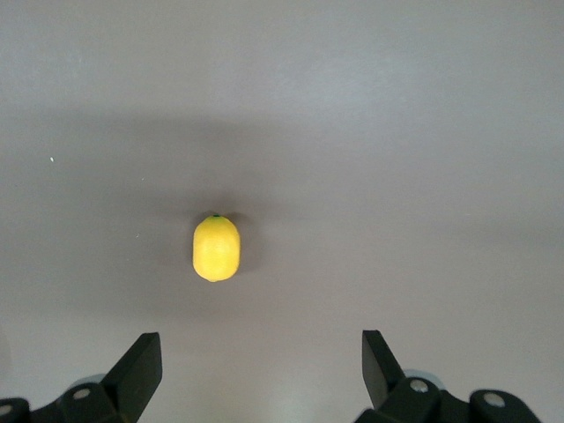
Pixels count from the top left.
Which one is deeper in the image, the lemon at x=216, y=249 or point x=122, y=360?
lemon at x=216, y=249

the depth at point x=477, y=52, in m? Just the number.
0.40

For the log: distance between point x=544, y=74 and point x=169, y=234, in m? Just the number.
0.52

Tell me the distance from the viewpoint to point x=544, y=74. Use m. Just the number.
0.41

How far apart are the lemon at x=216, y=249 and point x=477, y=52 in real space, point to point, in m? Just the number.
0.39

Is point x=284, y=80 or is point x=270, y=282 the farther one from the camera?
point x=270, y=282

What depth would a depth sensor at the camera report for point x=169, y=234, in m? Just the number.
0.47

